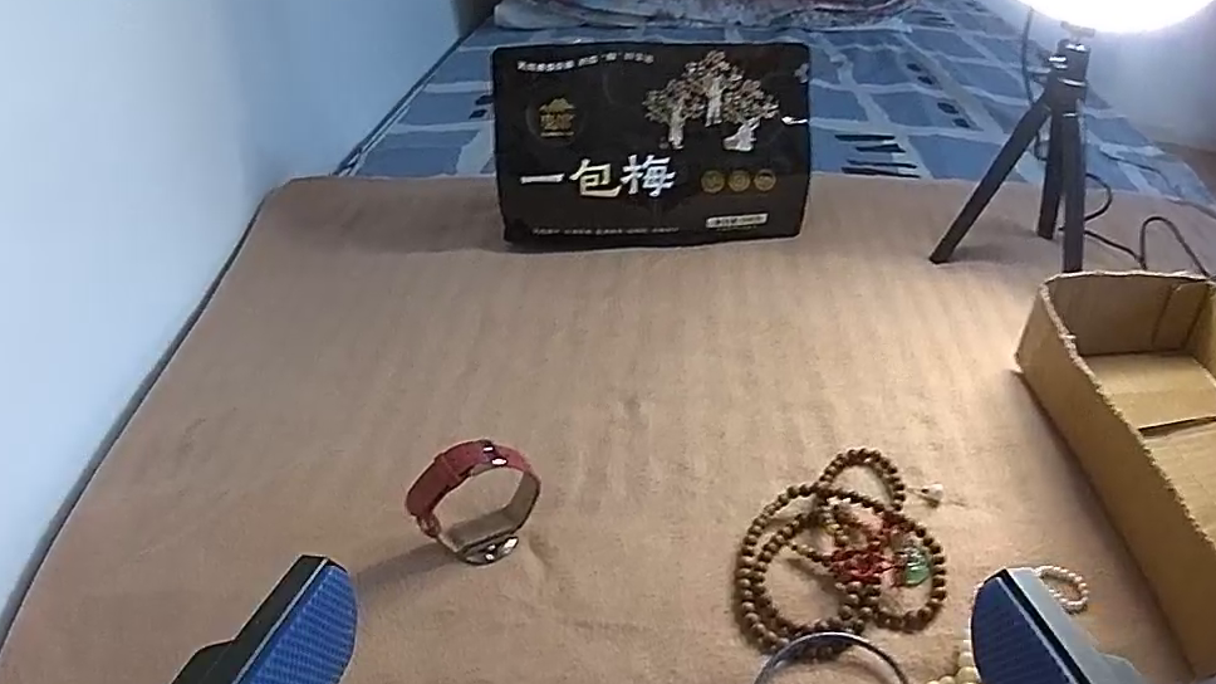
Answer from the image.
- sensor-to-black snack bag distance (m): 0.553
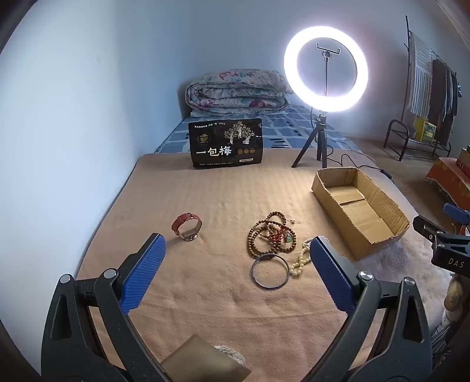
- sensor-to-tan blanket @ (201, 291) distance (m): 0.276
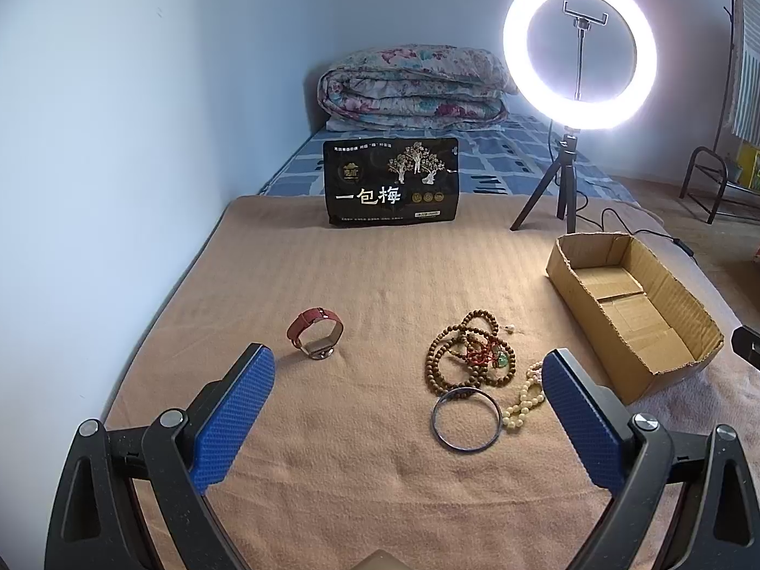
- sensor-to-tripod distance (m): 0.510
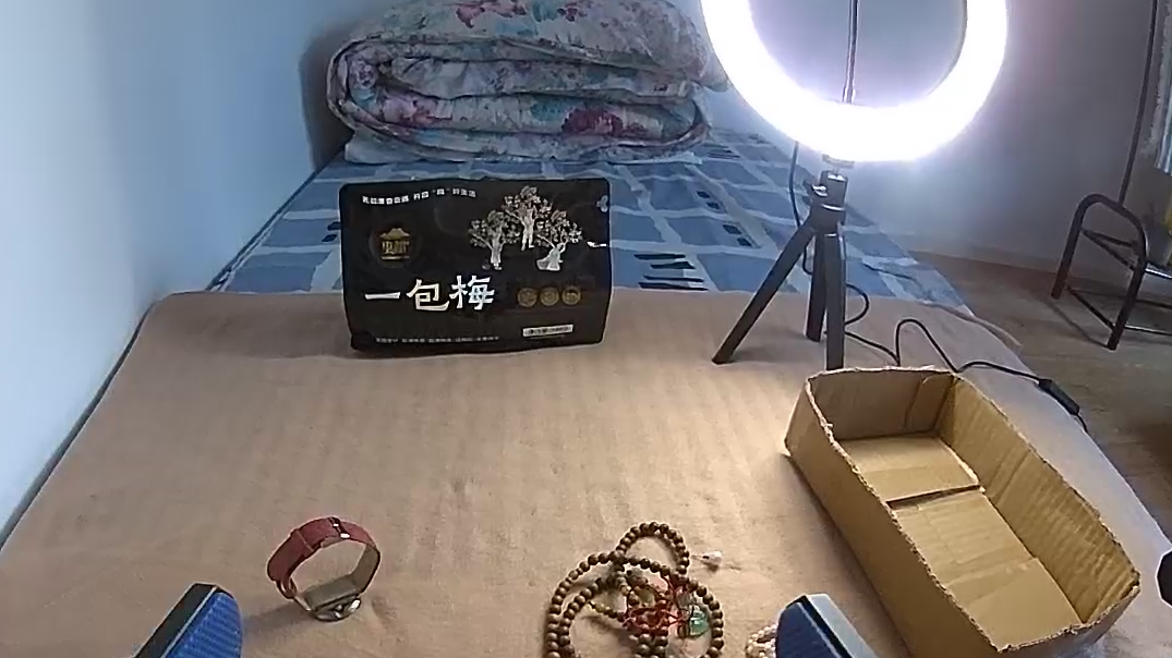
- sensor-to-black snack bag distance (m): 0.573
